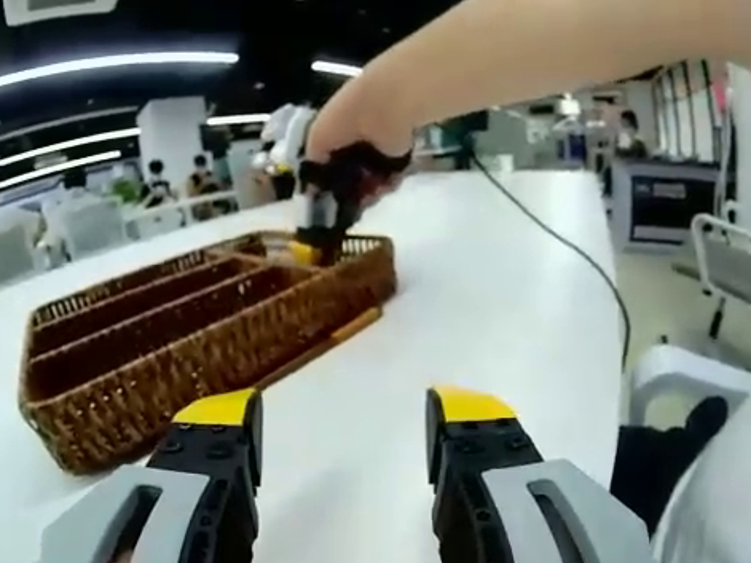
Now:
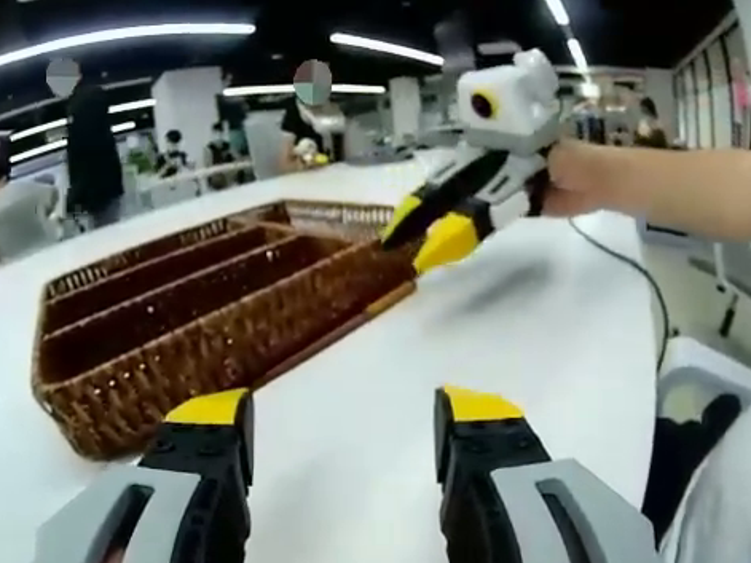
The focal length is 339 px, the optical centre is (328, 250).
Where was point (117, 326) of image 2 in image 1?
[96, 351]
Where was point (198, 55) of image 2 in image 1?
[182, 83]
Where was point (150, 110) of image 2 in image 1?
[135, 139]
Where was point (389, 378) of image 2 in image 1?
[349, 400]
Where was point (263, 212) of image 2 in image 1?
[240, 244]
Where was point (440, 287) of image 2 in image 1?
[406, 312]
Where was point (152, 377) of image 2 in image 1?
[128, 399]
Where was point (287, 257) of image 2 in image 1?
[257, 287]
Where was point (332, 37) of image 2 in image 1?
[313, 65]
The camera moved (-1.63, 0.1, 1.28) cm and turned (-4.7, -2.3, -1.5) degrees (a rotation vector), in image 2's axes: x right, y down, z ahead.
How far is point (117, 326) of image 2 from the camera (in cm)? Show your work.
Match in image 1: (96, 351)
Lens distortion: too large to triangulate
Depth ≈ 20.5 cm
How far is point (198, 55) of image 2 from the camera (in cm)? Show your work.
Match in image 1: (182, 83)
Lens distortion: too large to triangulate
Depth ≈ 362.4 cm
